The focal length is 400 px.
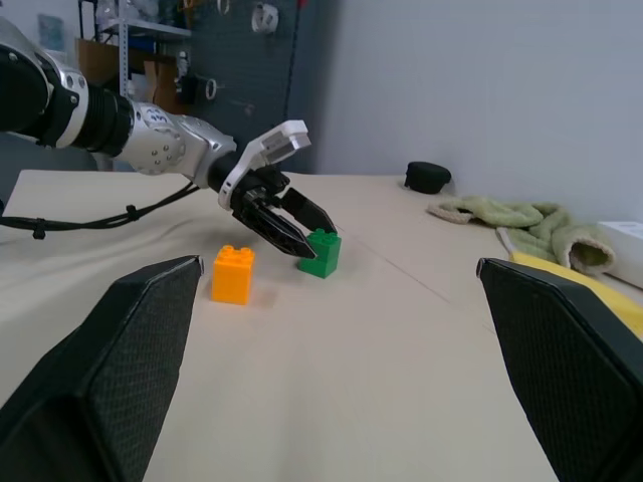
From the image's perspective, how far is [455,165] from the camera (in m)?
0.871

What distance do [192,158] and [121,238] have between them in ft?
0.379

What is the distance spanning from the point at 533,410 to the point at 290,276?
322 millimetres

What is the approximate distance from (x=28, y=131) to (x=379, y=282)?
0.327m

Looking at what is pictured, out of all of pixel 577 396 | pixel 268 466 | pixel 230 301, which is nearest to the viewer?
pixel 577 396

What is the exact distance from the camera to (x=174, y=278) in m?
0.082

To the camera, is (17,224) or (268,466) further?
(17,224)

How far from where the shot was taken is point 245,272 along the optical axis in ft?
1.054

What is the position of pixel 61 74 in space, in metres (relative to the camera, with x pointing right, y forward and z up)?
(-0.190, 0.288, 0.120)

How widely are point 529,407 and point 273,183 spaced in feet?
1.106

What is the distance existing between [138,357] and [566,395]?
0.073 m

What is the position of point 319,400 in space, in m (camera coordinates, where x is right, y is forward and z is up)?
(0.001, 0.242, -0.101)

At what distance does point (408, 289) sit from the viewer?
15.95 inches

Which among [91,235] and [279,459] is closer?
[279,459]

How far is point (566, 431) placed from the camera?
66 mm

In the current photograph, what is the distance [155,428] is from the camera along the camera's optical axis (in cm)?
7.2

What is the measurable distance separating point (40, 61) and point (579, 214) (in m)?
0.755

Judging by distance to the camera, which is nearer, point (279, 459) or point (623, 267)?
point (279, 459)

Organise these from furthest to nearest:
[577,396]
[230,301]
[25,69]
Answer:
1. [230,301]
2. [25,69]
3. [577,396]

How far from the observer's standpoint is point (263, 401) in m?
0.235

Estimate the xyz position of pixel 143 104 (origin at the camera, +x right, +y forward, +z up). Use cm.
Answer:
(-15.8, 35.2, 12.0)

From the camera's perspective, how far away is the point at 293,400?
0.784 ft

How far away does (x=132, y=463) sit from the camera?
6.3cm
